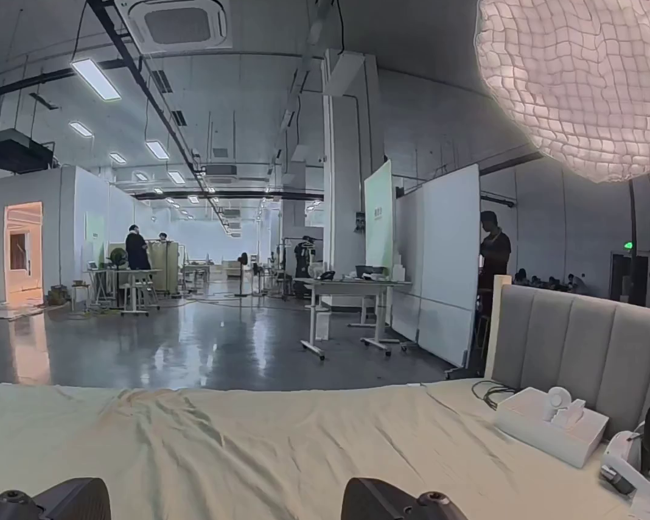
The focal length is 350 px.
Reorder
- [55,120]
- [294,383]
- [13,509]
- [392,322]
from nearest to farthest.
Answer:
[13,509], [294,383], [392,322], [55,120]

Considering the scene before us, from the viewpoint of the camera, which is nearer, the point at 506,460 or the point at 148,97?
the point at 506,460

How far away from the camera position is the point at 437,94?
23.552 ft

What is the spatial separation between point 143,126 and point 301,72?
3499 millimetres

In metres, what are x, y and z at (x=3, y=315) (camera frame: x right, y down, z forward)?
(-5.282, 0.676, 3.965)

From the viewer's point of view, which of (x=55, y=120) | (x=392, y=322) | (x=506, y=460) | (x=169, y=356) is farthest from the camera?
(x=55, y=120)

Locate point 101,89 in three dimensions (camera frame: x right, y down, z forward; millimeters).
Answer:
(-2886, -2610, 3864)

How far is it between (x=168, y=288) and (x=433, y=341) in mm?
4927

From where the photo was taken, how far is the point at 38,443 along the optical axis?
1.536 ft

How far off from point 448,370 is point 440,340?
0.364m

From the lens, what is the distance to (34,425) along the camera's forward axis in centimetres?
53.1

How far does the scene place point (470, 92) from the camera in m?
7.362

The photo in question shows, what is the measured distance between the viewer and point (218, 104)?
7.048 metres

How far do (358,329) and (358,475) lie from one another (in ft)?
14.079

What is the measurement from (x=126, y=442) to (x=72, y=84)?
7194 millimetres

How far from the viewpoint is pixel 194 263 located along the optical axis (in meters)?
6.385

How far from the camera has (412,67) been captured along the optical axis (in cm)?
656.9

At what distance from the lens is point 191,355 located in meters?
3.018

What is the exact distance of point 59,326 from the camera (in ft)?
12.337

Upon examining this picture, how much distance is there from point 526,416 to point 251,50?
22.513ft

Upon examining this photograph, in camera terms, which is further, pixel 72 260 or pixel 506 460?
pixel 72 260

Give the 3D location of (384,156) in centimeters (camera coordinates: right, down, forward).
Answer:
(121.4, -201.3, 662.6)

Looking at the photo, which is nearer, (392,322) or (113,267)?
(392,322)
